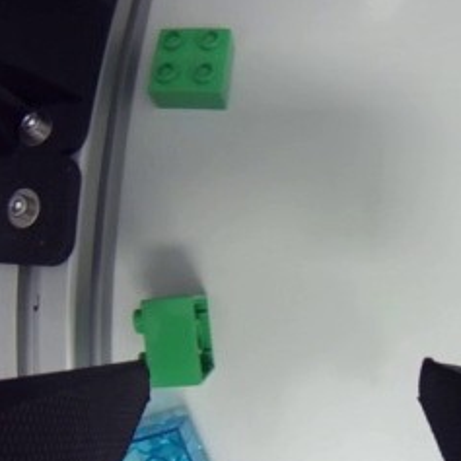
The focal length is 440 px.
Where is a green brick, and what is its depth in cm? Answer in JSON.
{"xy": [172, 339], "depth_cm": 14.7}
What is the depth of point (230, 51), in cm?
17.5
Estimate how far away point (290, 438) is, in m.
0.177
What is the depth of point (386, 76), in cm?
18.8
